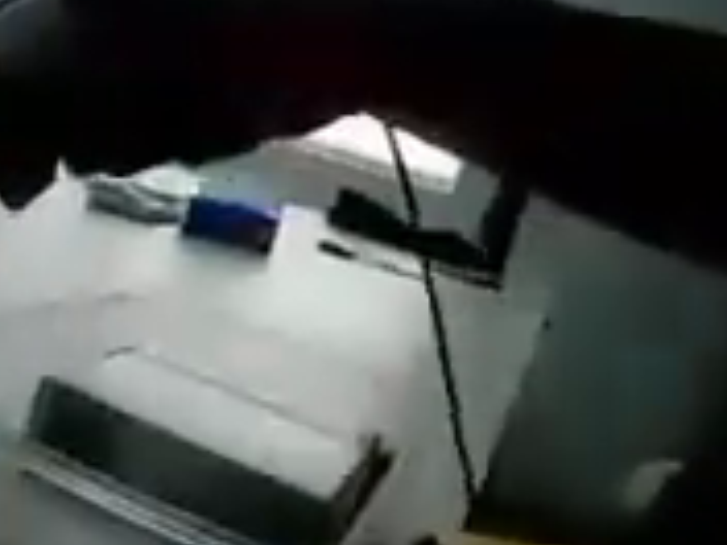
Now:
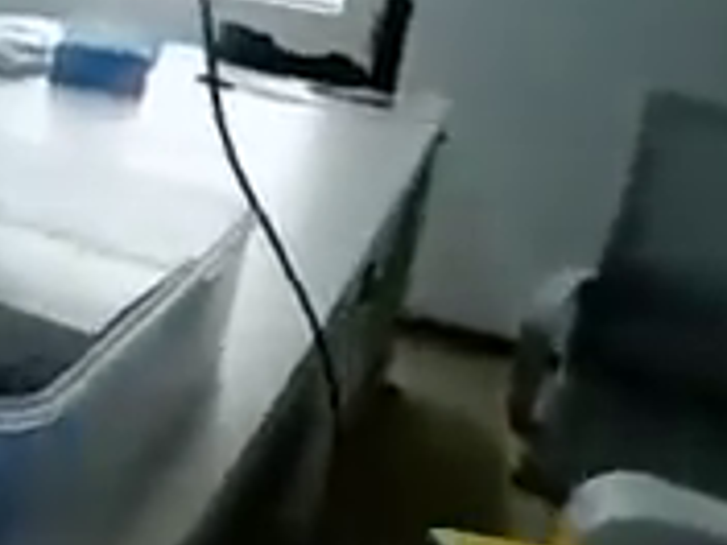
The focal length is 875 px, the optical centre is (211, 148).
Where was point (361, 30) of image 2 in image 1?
[474, 211]
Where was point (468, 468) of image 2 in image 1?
out of view
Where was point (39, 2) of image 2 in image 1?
hidden
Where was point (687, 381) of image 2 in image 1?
out of view
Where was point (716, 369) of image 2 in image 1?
out of view
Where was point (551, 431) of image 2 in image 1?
out of view
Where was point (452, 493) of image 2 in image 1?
out of view
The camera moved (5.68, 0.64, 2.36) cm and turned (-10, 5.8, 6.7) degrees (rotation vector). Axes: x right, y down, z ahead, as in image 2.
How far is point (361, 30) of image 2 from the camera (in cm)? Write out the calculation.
Same point in image 1: (474, 211)
Lens distortion: too large to triangulate
Depth by eye ≈ 236.3 cm
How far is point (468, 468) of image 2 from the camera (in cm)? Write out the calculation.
Same point in image 1: out of view, so can't triangulate
Depth by eye ≈ 168.2 cm
